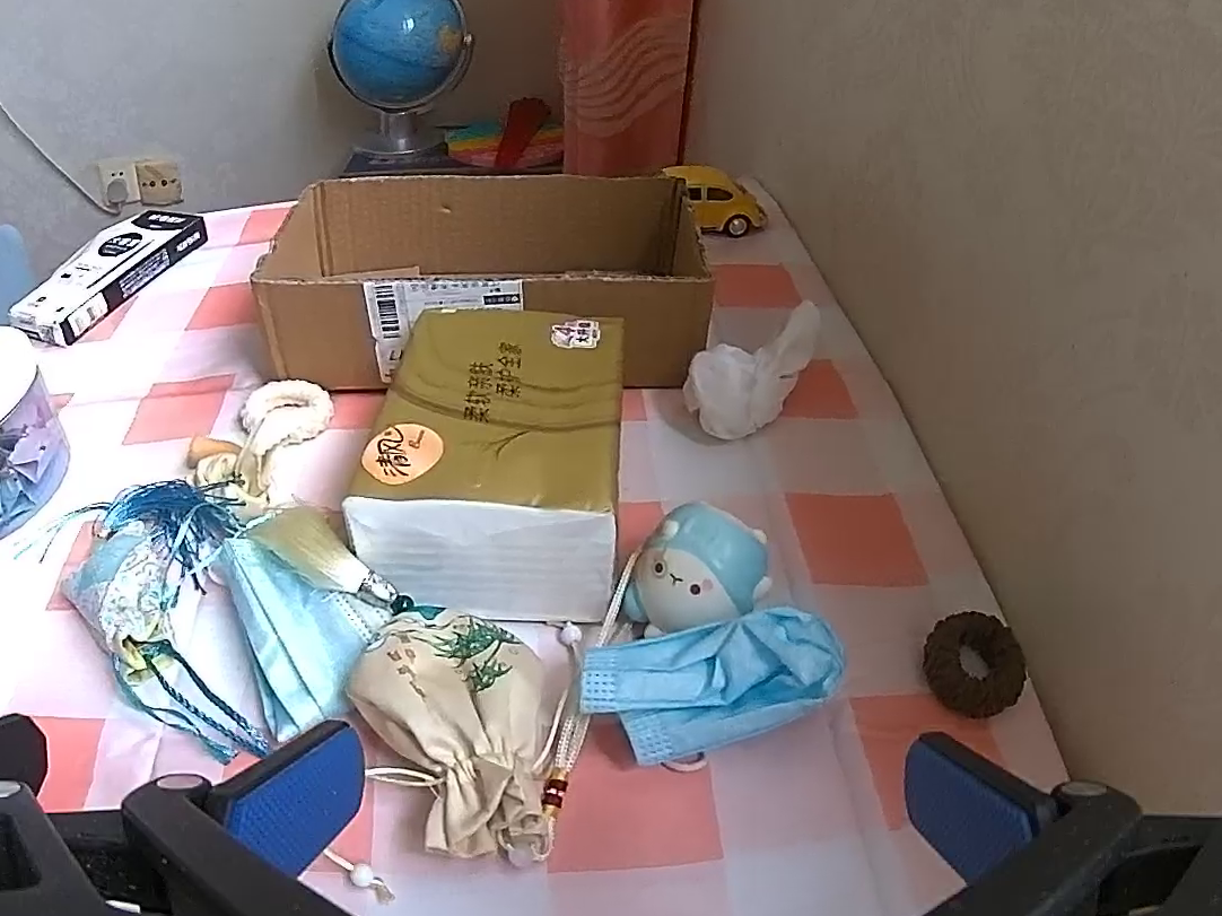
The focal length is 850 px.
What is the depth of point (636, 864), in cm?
25.2
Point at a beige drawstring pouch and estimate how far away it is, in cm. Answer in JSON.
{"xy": [457, 704], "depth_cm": 25.3}
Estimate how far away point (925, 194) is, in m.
0.401
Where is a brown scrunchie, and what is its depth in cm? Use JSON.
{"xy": [975, 664], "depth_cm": 31.4}
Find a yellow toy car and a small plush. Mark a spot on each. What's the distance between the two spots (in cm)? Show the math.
Yellow toy car: pixel (724, 200), depth ≈ 56.8 cm
Small plush: pixel (707, 560), depth ≈ 29.5 cm
Gap across the image ≈ 25.3 cm
Depth gap = 56.8 − 29.5 = 27.3 cm
Straight-line distance = √(gap across the image² + depth gap²) = √(25.3² + 27.3²) = 37.2 cm
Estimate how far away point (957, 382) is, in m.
0.386
